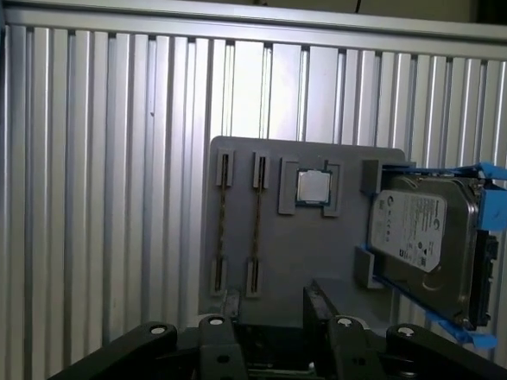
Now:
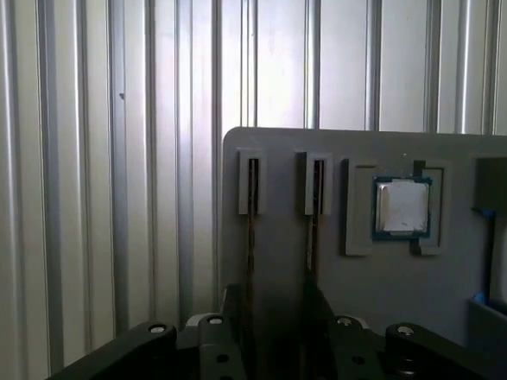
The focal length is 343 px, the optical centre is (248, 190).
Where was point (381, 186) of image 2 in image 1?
[301, 173]
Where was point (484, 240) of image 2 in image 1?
[367, 210]
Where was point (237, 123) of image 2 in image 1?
[219, 133]
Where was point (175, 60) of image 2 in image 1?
[184, 94]
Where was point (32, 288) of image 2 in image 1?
[93, 224]
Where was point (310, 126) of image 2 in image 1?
[263, 136]
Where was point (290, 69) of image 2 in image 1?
[252, 101]
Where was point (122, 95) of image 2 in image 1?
[152, 113]
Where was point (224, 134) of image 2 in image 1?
[211, 140]
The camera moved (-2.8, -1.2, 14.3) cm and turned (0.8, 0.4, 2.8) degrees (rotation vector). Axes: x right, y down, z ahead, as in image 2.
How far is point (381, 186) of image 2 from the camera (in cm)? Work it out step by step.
Match in image 1: (301, 173)
Lens distortion: small
Without the rotation = (301, 173) rotated by (-0.8, -0.4, -2.8) degrees = (298, 175)
Parallax in x = 298 - 381 = -83 px
Pixels from centre = 298 - 248 = 50 px
Depth = (focal length * move right - pixels from centre * move ahead) / parallax = (343 * (-2.8) - 50 * 14.3) / (-83) = (-960.4 - 715) / (-83) = -1675.4 / (-83) = 20.2 cm
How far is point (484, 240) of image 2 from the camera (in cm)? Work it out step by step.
Match in image 1: (367, 210)
Lens distortion: small
Without the rotation = (367, 210) rotated by (-0.8, -0.4, -2.8) degrees = (365, 209)
Parallax in x = 365 - 484 = -119 px
Pixels from centre = 365 - 248 = 117 px
Depth = (focal length * move right - pixels from centre * move ahead) / parallax = (343 * (-2.8) - 117 * 14.3) / (-119) = (-960.4 - 1673.1) / (-119) = -2633.5 / (-119) = 22.1 cm
